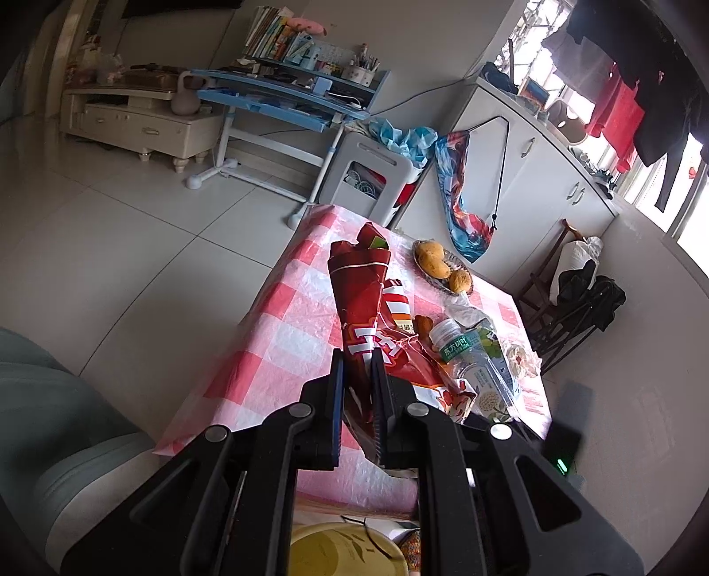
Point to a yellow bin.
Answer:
(346, 552)

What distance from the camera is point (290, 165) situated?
1401 millimetres

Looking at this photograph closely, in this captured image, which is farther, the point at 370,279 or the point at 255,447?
the point at 370,279

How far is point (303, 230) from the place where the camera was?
0.447 m

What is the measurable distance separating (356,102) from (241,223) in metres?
0.781

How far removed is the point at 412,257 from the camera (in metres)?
0.513

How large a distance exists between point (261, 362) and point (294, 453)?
190 mm

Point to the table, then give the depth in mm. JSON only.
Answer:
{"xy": [284, 346], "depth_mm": 264}

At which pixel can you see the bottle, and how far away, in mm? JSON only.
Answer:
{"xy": [470, 368], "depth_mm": 275}

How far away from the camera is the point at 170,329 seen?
0.614 meters

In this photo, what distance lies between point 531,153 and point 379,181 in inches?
30.50

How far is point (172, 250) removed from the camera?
31.44 inches

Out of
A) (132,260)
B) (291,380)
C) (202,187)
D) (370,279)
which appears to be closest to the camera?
(370,279)

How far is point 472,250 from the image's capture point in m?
1.300

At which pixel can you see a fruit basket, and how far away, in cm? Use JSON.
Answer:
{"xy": [443, 266], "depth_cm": 47.9}

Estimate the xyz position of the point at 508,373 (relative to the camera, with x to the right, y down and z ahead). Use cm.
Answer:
(19.2, 10.5, 28.6)

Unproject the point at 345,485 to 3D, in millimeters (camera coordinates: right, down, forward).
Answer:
(-6, 165, 186)

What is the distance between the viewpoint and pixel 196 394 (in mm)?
215

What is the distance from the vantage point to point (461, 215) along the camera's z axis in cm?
119.6

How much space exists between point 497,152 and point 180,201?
1.455 metres

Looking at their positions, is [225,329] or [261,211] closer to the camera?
[225,329]
